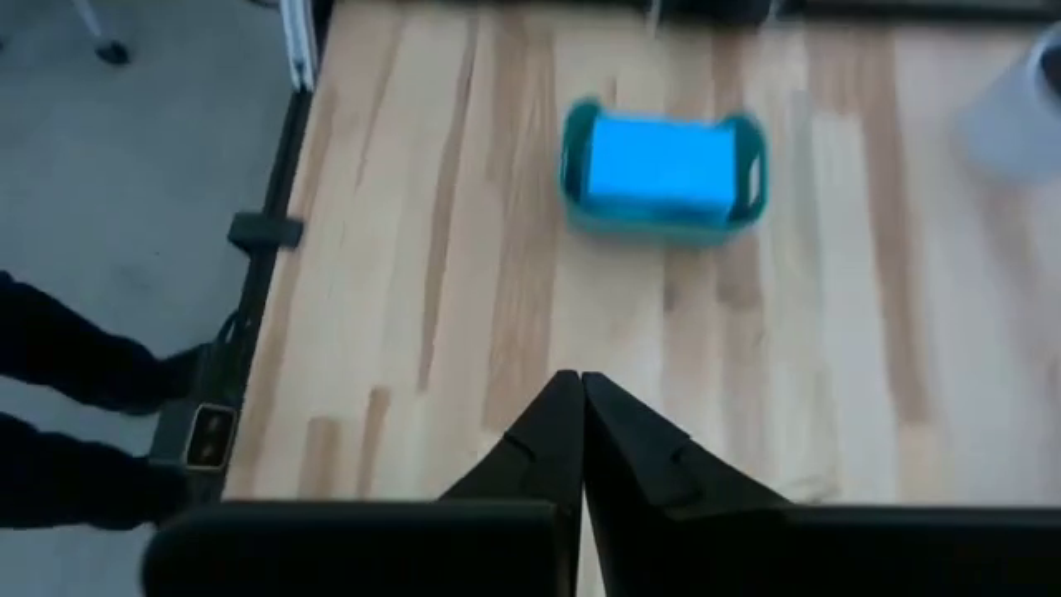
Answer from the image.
Straight-line distance, the blue sponge at (x=660, y=168) to the small teal tray at (x=668, y=226): 42 millimetres.
Seen from the camera, the small teal tray lies at a depth of 397 millimetres.
From the viewpoint of this photo, the blue sponge is 388 millimetres away.
The estimate for the length of the blue sponge is 106 millimetres.
